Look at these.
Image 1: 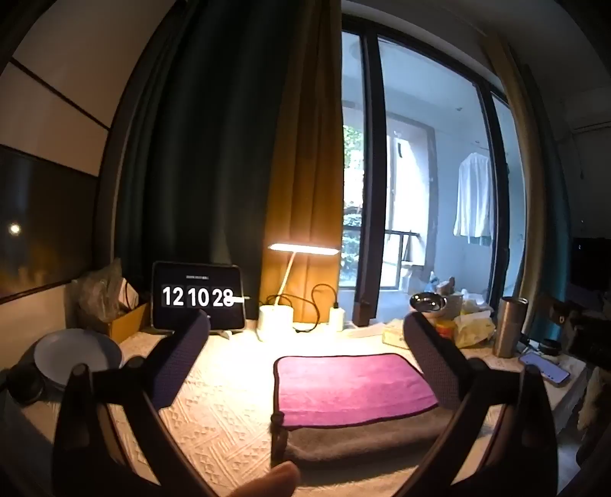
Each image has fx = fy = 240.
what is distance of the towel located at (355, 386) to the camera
37.0 centimetres
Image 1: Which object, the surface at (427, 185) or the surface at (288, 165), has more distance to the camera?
the surface at (427, 185)
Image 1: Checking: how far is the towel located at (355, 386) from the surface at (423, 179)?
249.6 centimetres
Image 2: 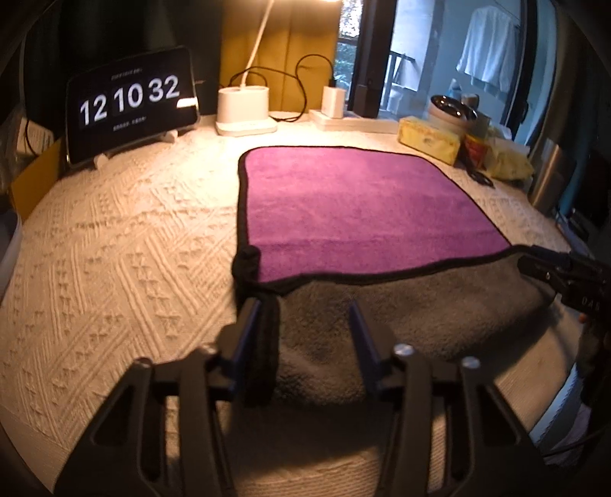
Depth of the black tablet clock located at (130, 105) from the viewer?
25.4 centimetres
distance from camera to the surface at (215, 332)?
11.9 centimetres
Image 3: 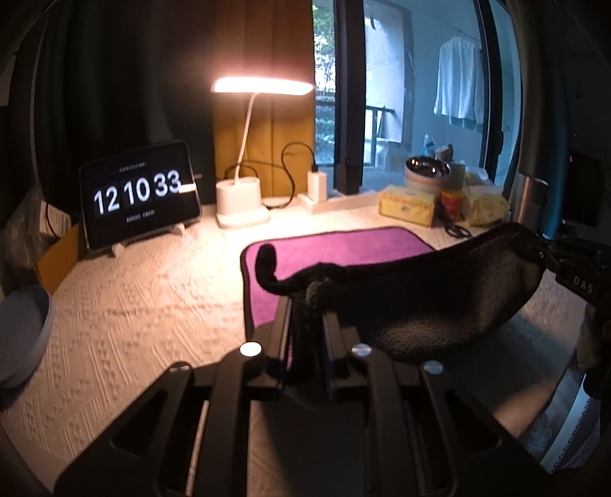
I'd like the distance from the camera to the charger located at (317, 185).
46.3 centimetres
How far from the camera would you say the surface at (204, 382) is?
6.5 centimetres
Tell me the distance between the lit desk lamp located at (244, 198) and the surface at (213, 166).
12.8 centimetres
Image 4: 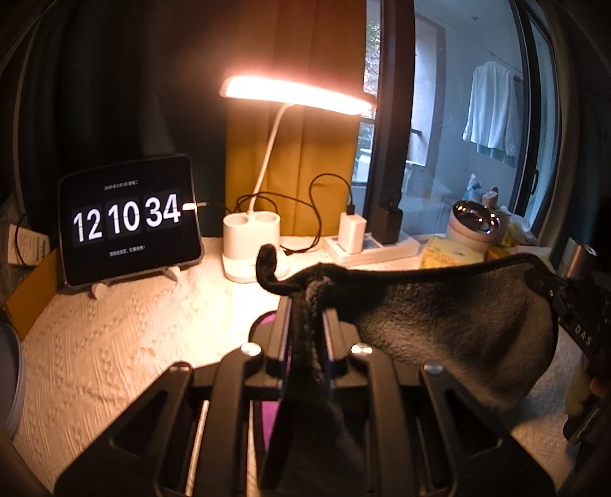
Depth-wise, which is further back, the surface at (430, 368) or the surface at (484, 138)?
the surface at (484, 138)
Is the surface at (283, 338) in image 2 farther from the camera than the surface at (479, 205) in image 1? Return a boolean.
false
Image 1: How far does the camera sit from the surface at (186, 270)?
56.0 centimetres
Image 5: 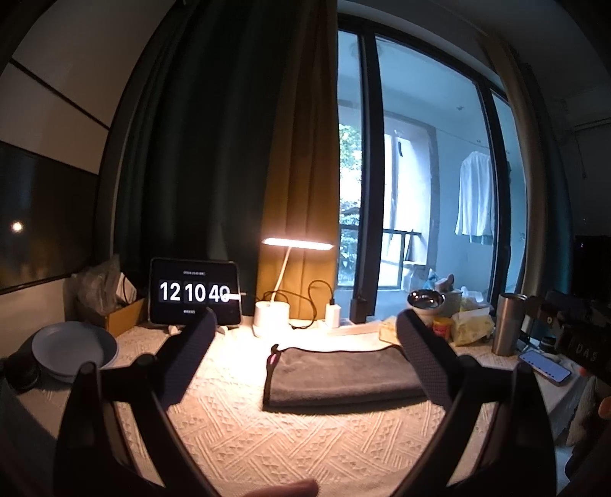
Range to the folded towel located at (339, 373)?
39.8 centimetres
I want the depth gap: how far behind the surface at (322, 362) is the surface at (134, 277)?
12.5 centimetres
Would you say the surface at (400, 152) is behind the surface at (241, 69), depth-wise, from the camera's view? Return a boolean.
true
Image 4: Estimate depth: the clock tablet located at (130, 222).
28.4 centimetres
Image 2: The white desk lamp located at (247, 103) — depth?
34.1 centimetres
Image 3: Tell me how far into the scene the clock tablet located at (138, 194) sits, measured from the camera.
36.1 centimetres
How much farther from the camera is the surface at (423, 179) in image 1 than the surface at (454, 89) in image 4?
81.7 centimetres
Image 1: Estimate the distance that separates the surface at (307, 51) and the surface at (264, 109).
26.3 centimetres
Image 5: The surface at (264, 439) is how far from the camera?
22.3 centimetres
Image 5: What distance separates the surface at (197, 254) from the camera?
61.1 centimetres
